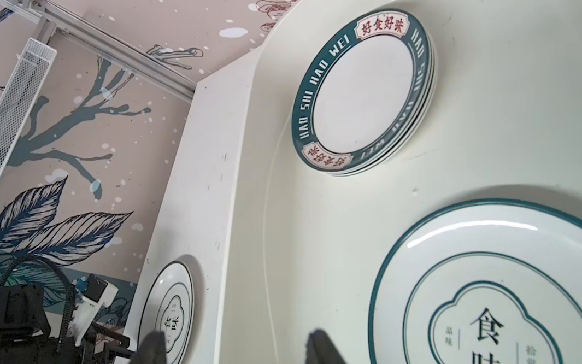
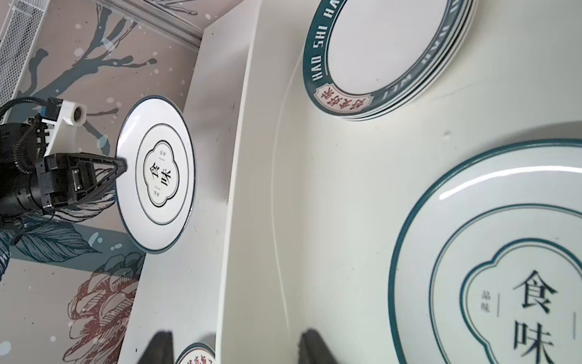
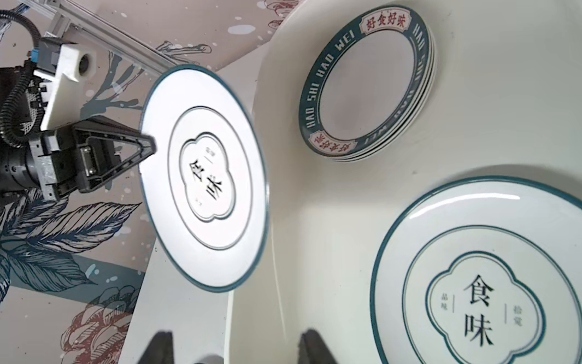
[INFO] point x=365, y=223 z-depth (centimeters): 40.8
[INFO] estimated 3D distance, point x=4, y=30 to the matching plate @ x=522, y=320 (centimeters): 92.4
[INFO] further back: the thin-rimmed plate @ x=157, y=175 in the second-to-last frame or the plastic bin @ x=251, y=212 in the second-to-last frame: thin-rimmed plate
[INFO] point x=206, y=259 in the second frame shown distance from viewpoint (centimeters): 54.9
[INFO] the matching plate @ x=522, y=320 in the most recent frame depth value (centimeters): 28.7
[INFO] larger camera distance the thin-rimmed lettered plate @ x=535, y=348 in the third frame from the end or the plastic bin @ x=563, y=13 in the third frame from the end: plastic bin
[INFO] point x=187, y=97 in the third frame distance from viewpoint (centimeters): 30.0
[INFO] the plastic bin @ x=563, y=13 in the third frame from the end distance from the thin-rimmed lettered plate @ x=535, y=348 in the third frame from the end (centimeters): 23.5
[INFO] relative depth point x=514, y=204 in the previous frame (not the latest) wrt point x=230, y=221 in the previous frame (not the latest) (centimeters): -9.2
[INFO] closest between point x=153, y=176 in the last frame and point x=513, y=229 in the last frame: point x=513, y=229 in the last frame
